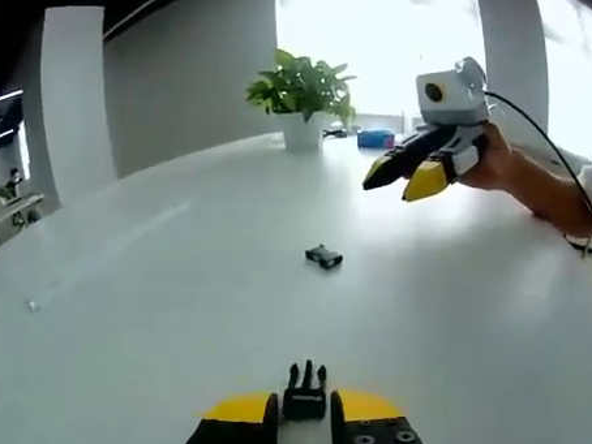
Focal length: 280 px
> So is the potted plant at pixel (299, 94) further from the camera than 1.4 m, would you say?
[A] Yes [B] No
[B] No
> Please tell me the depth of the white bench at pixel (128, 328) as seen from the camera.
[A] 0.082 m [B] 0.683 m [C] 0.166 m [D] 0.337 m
[C] 0.166 m
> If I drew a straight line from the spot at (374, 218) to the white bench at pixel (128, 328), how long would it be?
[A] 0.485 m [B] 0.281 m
[B] 0.281 m
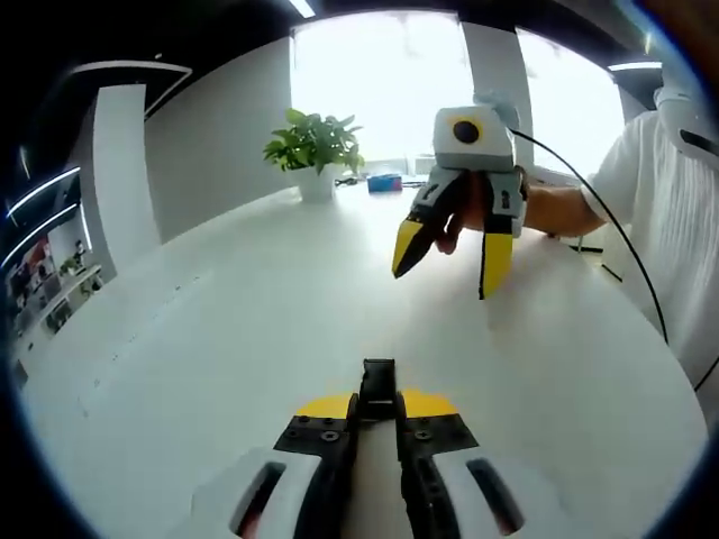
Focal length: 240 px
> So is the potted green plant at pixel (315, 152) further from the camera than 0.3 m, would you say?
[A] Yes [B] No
[A] Yes
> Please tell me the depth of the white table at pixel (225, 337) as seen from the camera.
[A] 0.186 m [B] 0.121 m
[A] 0.186 m
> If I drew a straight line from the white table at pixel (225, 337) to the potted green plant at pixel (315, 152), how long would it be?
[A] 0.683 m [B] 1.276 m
[A] 0.683 m
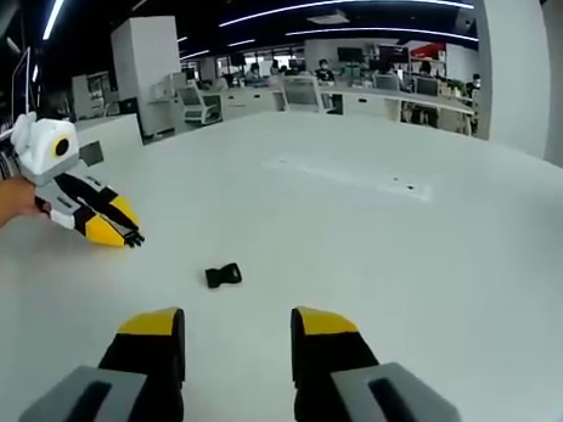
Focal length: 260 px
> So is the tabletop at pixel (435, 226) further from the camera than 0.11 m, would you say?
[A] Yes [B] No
[A] Yes
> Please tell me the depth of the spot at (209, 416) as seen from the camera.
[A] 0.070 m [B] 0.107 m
[B] 0.107 m
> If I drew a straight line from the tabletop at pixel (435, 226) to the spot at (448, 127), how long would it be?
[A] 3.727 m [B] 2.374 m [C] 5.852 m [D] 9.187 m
[A] 3.727 m
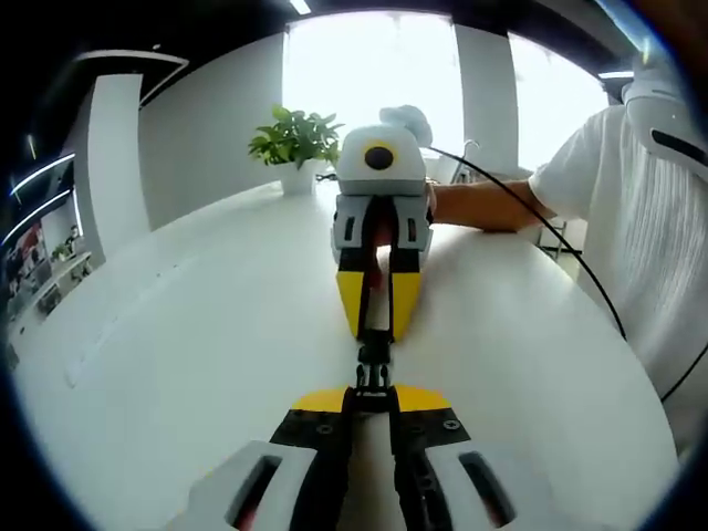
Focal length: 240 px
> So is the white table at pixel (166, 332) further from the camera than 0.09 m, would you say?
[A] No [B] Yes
[B] Yes
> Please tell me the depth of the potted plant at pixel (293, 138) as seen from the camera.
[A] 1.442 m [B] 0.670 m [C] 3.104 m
[B] 0.670 m
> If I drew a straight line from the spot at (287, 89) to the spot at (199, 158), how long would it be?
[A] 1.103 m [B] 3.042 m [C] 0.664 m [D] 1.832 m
[A] 1.103 m
